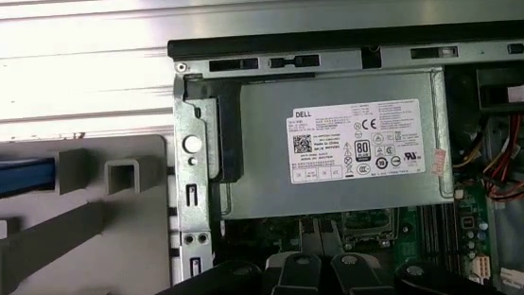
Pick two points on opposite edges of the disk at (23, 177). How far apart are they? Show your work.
Actual size ≈ 2.6 cm
Edge pixels: (22, 160), (25, 193)
Size in pixels = √((25 − 22)² + (193 − 160)²) = 33 px
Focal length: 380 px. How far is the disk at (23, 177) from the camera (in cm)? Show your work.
Depth = focal length × actual size / size in pixels = 380 × 2.6 / 33 = 29.9 cm
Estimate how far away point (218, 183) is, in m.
0.207
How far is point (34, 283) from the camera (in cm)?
34.8
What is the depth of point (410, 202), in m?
0.213
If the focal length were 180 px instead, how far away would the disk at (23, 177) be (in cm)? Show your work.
Depth = focal length × actual size / size in pixels = 180 × 2.6 / 33 = 14.2 cm
